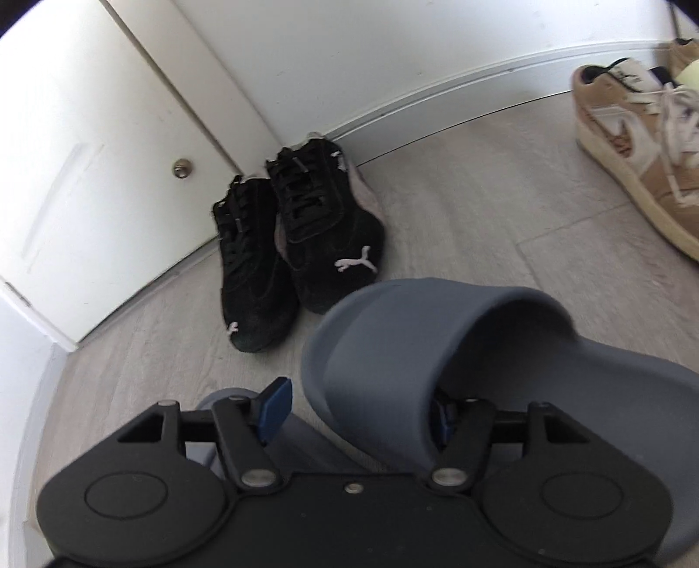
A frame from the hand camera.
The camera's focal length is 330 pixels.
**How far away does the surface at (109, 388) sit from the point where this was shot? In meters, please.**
0.388

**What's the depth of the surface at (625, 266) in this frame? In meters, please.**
0.143

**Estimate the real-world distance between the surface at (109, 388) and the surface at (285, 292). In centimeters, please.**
38.6

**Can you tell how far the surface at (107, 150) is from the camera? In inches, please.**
12.9

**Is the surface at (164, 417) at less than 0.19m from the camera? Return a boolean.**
True

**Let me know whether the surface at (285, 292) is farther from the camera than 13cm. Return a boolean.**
True

